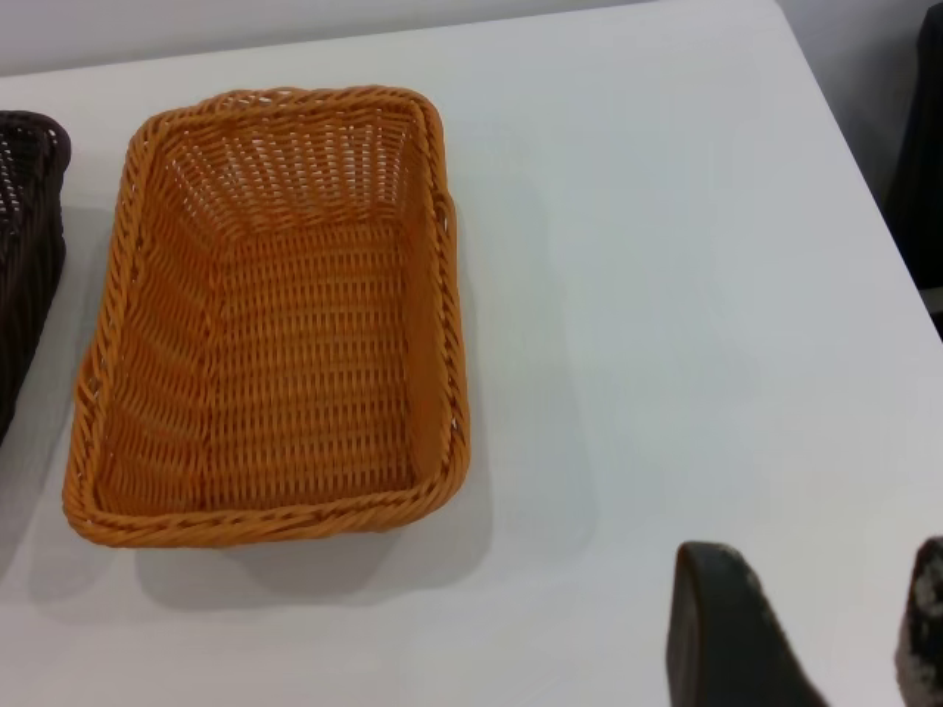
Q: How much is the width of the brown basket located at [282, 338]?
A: approx. 19.3 cm
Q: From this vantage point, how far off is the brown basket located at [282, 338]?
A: approx. 56.4 cm
